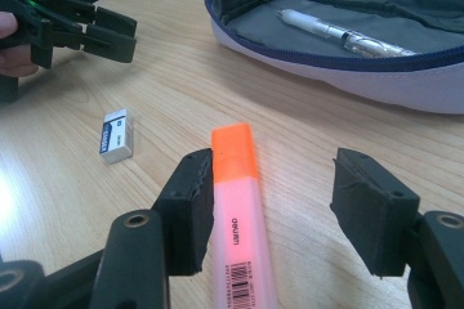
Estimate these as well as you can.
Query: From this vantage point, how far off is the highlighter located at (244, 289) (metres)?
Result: 0.107 metres
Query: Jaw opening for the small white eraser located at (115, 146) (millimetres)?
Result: 20 millimetres
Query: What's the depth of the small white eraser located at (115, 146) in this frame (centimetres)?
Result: 18.5 centimetres
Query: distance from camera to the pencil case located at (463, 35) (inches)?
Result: 7.4 inches
